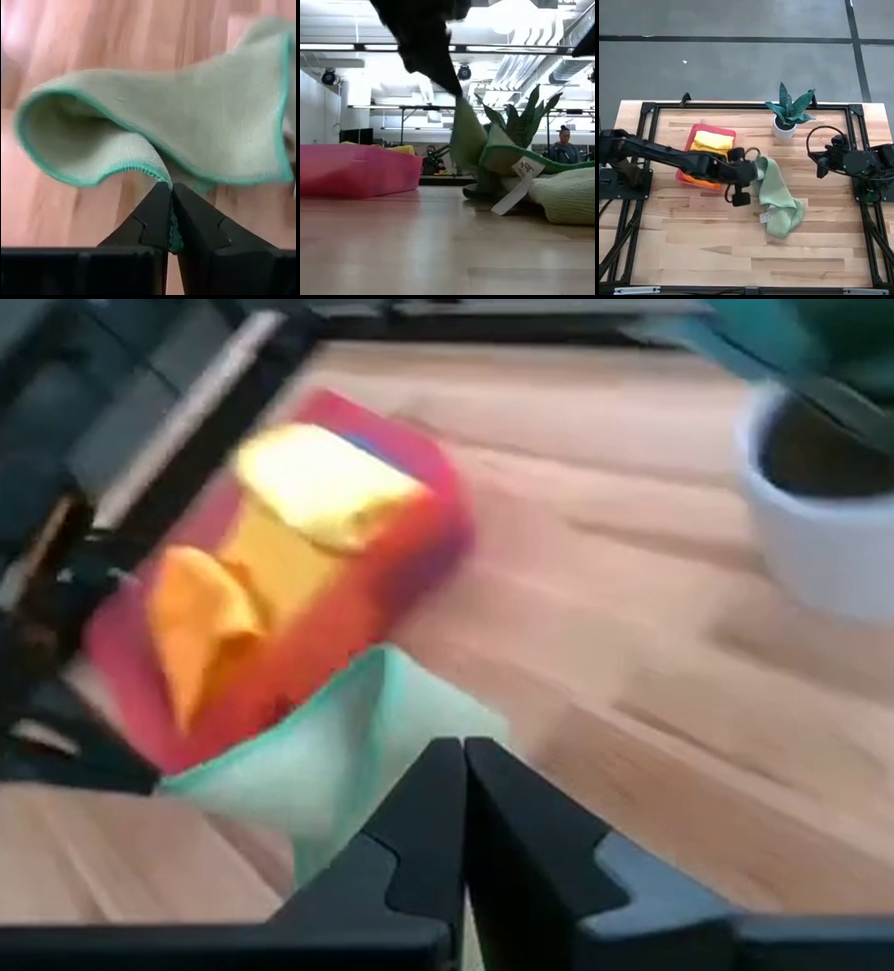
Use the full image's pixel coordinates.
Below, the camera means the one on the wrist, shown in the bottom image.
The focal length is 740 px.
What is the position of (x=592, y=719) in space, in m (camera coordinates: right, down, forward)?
(0.070, 0.041, 0.365)

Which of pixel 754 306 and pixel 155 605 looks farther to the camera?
pixel 155 605

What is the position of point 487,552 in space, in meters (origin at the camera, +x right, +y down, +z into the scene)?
(0.025, -0.051, 0.463)

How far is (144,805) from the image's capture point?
0.493 metres

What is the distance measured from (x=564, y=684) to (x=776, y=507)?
0.441 feet

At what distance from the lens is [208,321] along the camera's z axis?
11.086 ft

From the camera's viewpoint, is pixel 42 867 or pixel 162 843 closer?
pixel 162 843

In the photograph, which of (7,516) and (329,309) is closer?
(7,516)

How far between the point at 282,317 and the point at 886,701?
69.7cm

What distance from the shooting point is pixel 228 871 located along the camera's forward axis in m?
0.424

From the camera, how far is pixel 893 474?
0.914ft

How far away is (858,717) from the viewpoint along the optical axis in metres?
0.308

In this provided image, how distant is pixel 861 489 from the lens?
283mm

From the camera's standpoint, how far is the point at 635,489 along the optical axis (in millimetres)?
432

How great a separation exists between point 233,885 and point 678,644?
0.918 ft

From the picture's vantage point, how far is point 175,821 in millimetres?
468

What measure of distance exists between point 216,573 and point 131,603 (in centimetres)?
9.1
